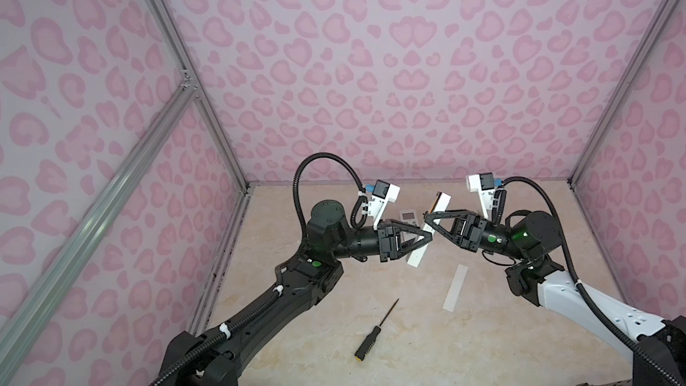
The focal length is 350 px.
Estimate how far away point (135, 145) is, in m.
0.755
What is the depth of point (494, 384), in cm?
81.3
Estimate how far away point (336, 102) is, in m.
1.029
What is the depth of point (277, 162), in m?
1.192
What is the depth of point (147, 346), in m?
0.801
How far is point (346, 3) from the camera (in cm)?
83.6
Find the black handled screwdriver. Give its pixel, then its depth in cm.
(368, 343), 85.4 cm
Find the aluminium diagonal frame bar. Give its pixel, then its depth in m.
(152, 136), 0.775 m
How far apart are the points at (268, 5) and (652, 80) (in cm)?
99.4
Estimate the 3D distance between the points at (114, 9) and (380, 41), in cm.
57.0
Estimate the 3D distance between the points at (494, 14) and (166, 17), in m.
0.784
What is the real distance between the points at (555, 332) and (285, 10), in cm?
104.8
